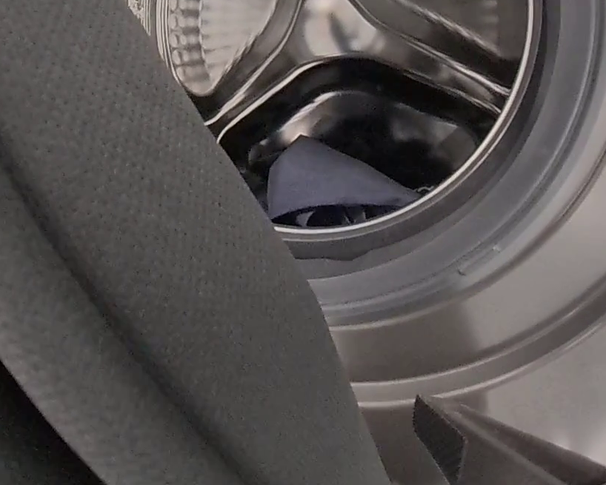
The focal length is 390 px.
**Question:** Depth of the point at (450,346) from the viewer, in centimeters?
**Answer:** 21 centimeters.

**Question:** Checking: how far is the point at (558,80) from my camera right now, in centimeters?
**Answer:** 13 centimeters.

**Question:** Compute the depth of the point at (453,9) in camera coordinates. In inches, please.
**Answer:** 14 inches.

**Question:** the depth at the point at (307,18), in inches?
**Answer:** 15 inches.

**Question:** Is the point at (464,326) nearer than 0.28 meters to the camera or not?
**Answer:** Yes.

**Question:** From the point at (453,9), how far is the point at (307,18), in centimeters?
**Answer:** 16 centimeters.

